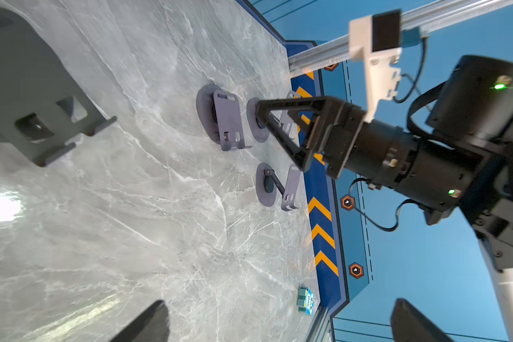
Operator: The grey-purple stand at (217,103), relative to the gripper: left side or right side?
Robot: Left, as far as I can tell.
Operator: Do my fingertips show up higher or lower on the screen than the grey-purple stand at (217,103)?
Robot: The fingertips are lower in the image.
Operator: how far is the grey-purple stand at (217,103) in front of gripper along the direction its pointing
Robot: Around 10.7 in to go.
